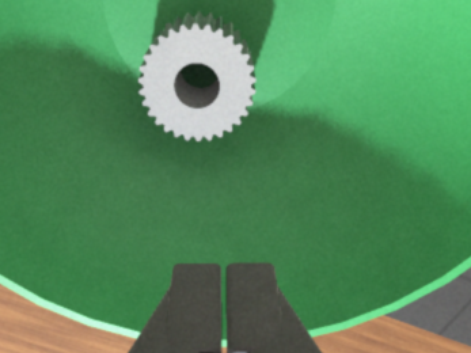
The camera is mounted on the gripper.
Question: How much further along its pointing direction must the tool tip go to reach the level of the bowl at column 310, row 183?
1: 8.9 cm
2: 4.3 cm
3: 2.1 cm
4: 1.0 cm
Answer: 1: 8.9 cm

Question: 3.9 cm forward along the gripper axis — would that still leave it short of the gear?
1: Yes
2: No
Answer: 1: Yes

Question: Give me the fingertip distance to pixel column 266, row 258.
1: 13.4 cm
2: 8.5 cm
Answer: 2: 8.5 cm

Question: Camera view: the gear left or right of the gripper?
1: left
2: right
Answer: 1: left

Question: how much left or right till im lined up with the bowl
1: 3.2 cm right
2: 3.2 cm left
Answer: 1: 3.2 cm right

